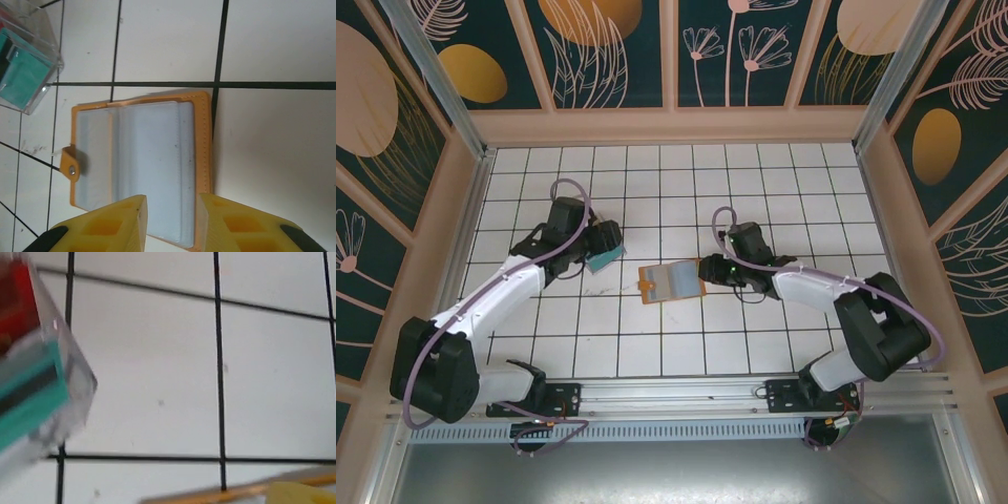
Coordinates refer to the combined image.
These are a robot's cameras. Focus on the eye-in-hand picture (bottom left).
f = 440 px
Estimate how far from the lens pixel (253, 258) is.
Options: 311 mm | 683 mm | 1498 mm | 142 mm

311 mm

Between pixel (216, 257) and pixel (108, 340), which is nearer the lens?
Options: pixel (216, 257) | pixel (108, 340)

pixel (108, 340)

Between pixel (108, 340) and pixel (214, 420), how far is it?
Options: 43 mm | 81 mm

81 mm

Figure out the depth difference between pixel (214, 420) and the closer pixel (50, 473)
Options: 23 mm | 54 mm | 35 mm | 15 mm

54 mm

